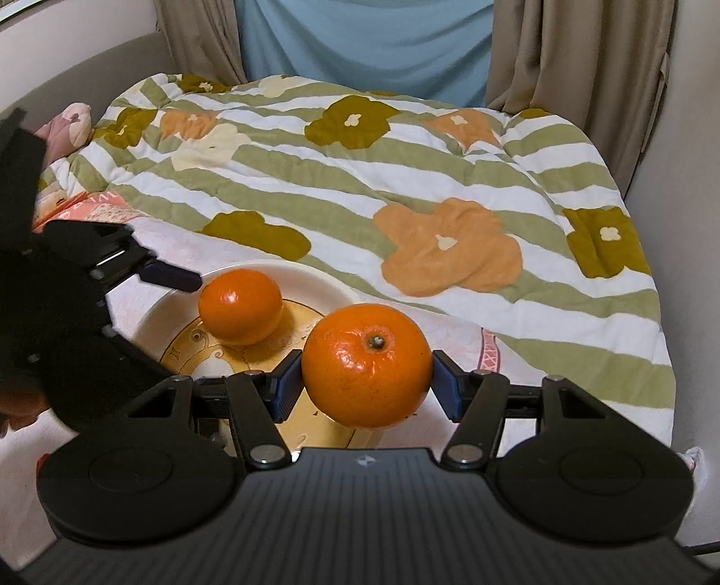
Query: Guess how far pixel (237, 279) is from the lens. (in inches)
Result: It's 8.8 in away.
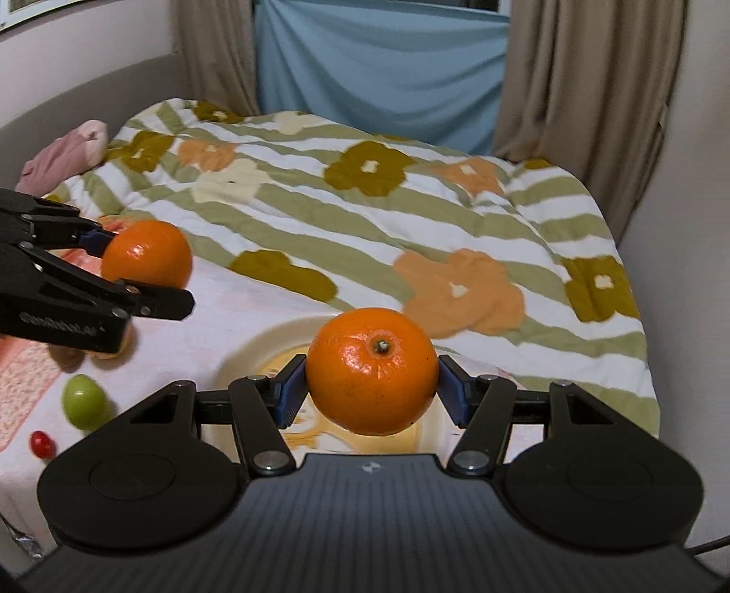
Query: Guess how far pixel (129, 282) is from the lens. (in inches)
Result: It's 5.4 in away.
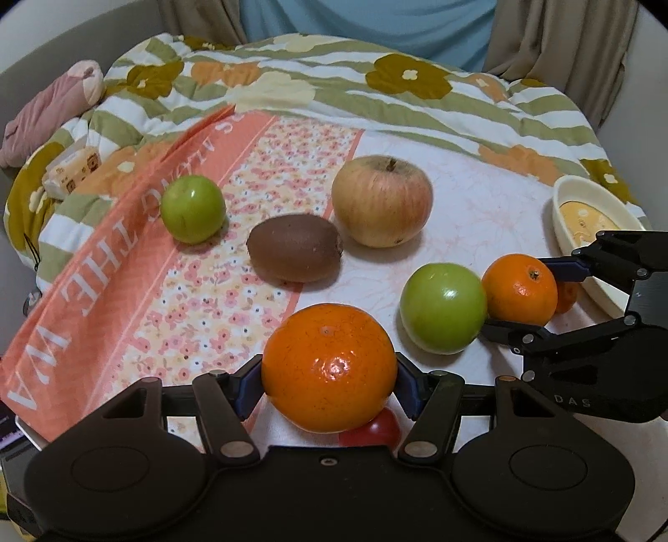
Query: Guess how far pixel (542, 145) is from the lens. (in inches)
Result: It's 24.8 in away.
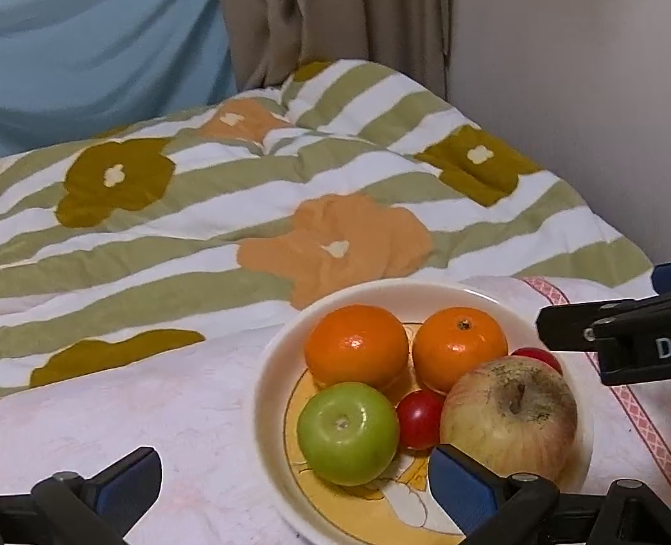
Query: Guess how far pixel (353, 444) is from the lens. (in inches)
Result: It's 8.7 in away.
